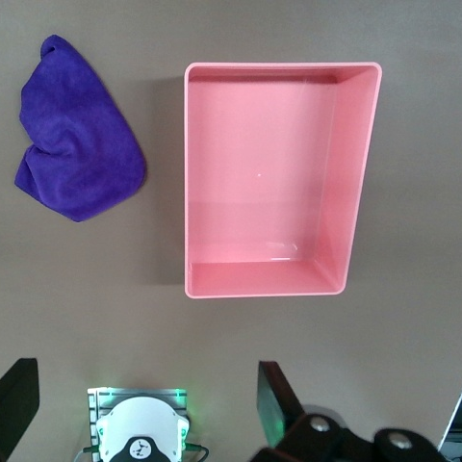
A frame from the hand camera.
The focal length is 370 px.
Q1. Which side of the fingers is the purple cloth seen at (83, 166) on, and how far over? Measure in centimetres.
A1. left by 12.5 cm

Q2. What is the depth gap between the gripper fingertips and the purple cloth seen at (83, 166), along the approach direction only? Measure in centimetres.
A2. 41.0 cm

